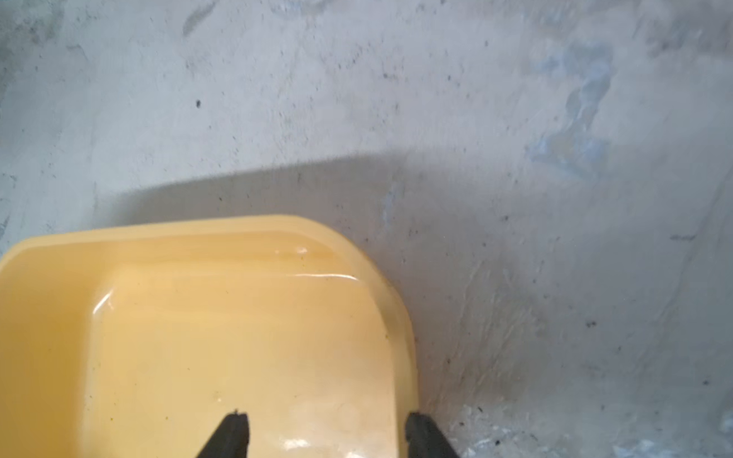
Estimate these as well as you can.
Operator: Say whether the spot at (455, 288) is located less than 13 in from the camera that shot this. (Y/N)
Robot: Y
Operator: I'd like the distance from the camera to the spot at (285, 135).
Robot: Around 8.6 in
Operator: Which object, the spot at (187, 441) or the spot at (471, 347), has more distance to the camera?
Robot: The spot at (187, 441)
